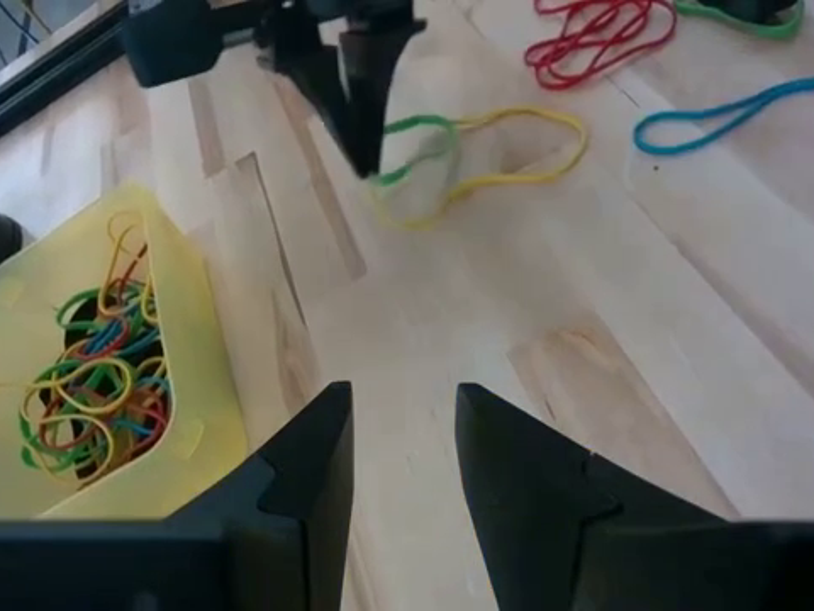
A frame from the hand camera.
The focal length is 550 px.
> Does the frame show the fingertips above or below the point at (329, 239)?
below
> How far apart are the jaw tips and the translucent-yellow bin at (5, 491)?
roughly 25.6 cm
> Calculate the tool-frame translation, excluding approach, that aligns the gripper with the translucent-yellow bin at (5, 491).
left by 18.5 cm; down by 12.2 cm
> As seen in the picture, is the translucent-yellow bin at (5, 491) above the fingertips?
no
